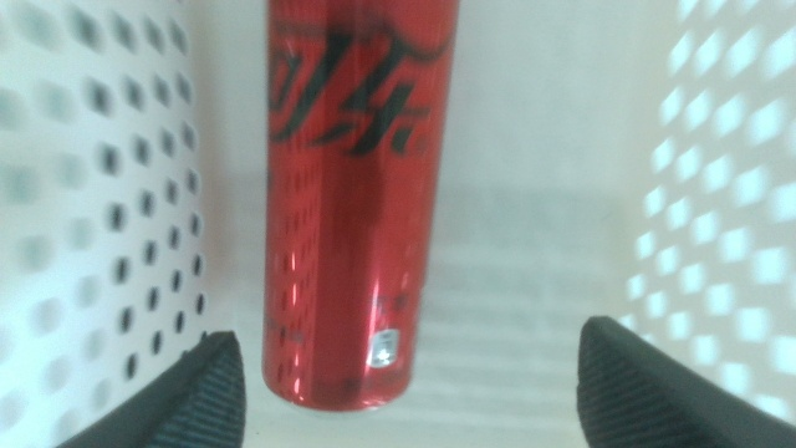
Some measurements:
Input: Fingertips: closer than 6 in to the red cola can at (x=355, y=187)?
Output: Yes.
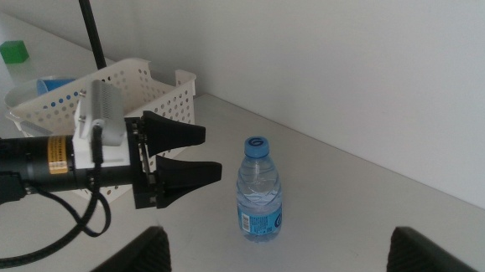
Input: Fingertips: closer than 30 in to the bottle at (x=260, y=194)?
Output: Yes.
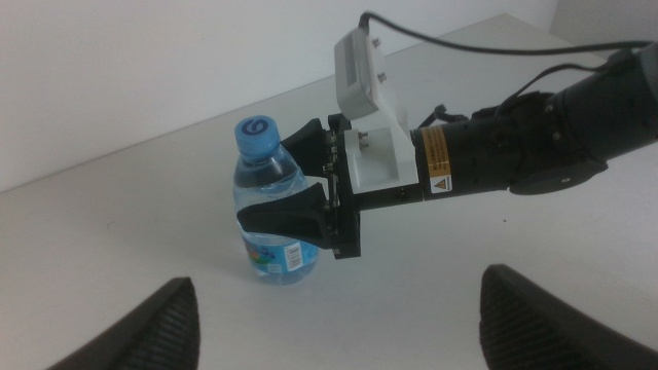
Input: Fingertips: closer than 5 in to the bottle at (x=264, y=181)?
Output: No.
